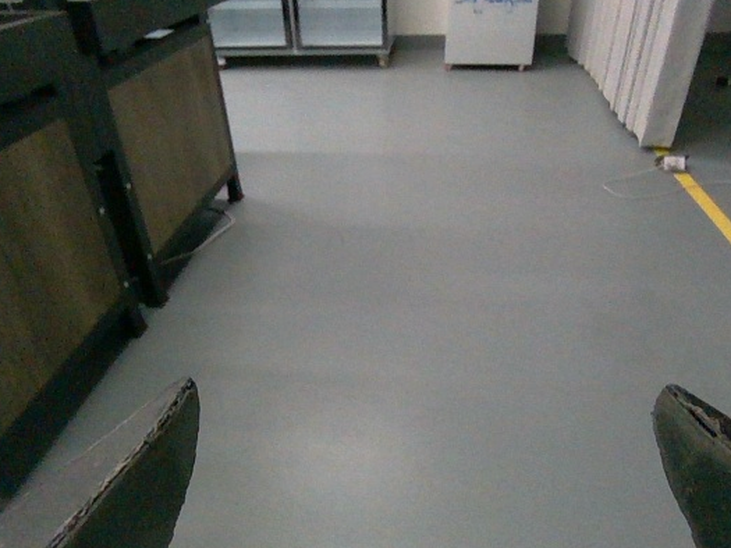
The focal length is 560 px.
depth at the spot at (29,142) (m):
0.985
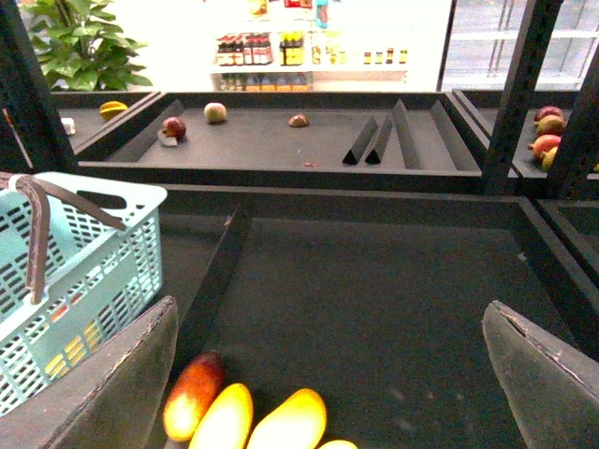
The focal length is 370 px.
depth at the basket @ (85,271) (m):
0.437
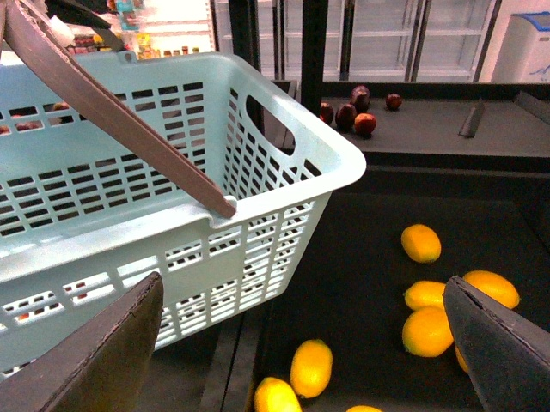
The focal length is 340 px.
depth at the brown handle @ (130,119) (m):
0.152
